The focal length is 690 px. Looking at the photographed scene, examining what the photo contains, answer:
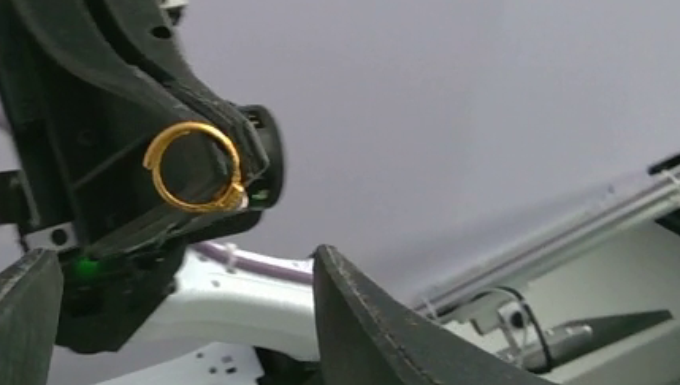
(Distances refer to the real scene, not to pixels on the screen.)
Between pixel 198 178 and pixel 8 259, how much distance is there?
68.3 centimetres

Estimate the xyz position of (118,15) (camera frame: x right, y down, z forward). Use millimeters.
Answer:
(-75, -60, 222)

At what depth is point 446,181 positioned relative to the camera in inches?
33.52

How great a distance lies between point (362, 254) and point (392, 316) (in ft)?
2.474

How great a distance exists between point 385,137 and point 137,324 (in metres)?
0.499

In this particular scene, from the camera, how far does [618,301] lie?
334.3 centimetres

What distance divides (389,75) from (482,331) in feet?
1.131

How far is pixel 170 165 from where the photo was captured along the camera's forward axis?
0.172m

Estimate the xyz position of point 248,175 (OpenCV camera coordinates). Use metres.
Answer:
(-0.023, -0.004, 0.167)

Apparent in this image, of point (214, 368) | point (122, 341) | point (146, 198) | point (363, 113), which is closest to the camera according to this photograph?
point (146, 198)

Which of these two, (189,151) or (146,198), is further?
(146,198)

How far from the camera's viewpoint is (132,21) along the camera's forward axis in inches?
8.72

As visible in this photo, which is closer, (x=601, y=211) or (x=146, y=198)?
(x=146, y=198)

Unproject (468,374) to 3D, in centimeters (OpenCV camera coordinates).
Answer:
(1.4, 2.1, 8.4)

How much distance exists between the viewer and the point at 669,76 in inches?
34.18

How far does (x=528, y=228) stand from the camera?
901 millimetres

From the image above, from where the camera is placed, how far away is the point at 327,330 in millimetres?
129

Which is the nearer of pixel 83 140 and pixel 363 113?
pixel 83 140

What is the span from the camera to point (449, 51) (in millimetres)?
793

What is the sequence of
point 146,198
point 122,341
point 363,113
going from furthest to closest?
point 363,113, point 122,341, point 146,198

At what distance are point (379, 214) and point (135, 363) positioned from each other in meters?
0.351

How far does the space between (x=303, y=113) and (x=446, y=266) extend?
27.4 centimetres

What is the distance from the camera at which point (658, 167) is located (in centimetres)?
91.3
